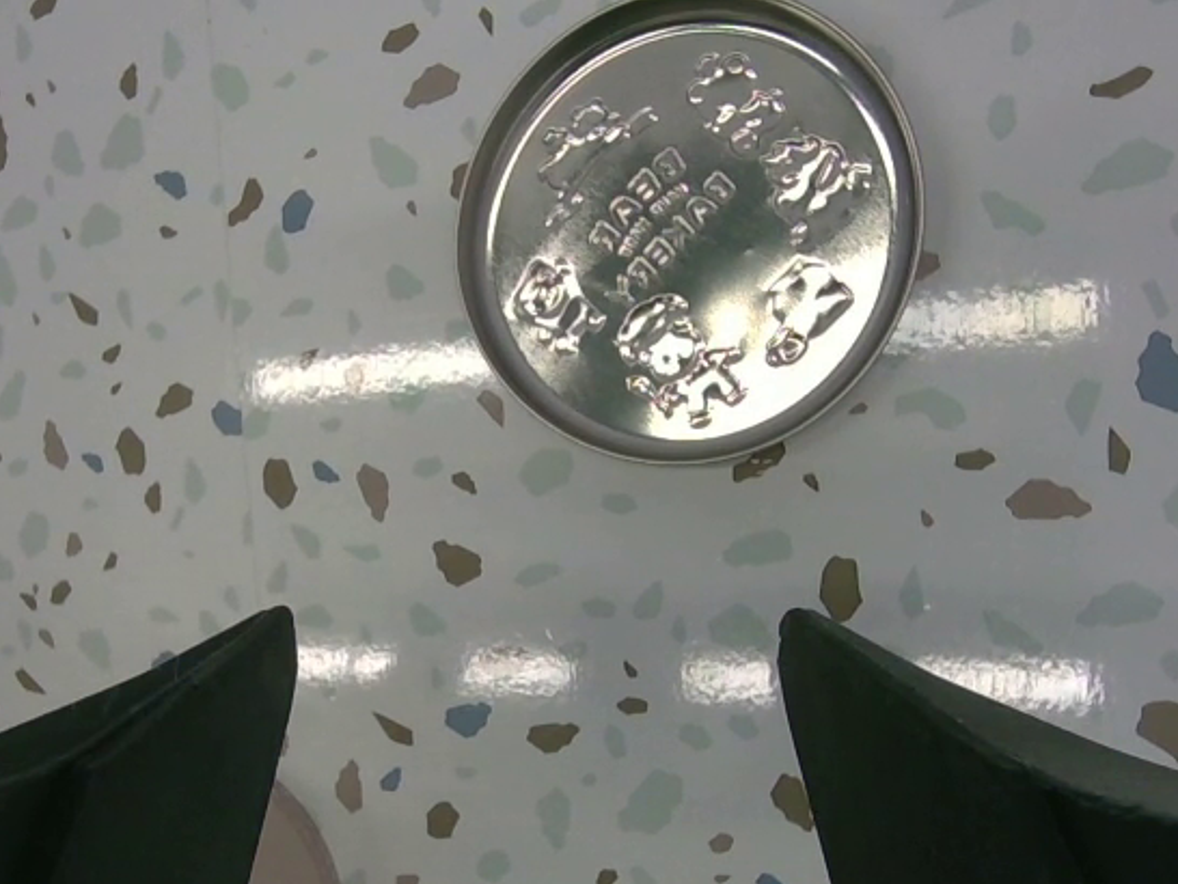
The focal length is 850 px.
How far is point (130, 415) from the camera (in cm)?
33.8
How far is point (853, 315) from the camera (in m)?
0.245
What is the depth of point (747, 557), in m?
0.268
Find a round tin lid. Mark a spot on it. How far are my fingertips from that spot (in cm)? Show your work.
Where the fingertips would meet: pixel (535, 631), depth: about 14.9 cm
Round tin lid: pixel (691, 214), depth: about 25.8 cm
Forward = object depth - fingertip depth = 25.8 - 14.9 = 10.9 cm
Right of the fingertips: about 4.6 cm
Down from the fingertips: about -11.4 cm
Straight-line distance = sqrt(forward^2 + right^2 + down^2) = sqrt(10.9^2 + 4.6^2 + (-11.4)^2) = 16.4 cm
